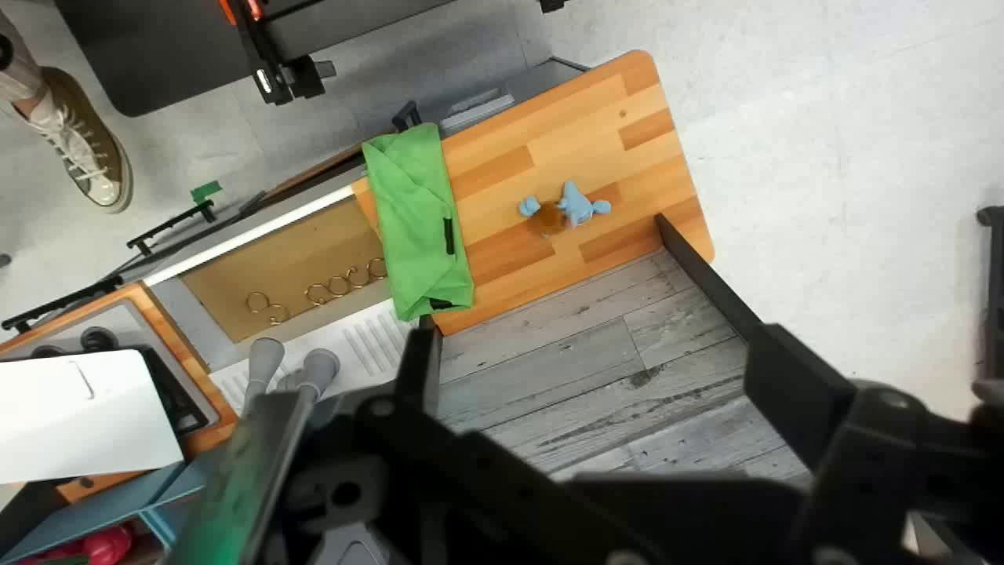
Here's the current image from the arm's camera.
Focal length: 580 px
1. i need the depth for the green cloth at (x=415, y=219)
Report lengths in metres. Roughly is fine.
0.72
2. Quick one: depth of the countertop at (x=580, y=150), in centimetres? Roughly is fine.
71
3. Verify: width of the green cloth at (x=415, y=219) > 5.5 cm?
Yes
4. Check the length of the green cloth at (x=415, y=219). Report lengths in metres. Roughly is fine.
0.24
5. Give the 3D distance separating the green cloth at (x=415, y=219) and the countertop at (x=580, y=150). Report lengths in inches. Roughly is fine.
9
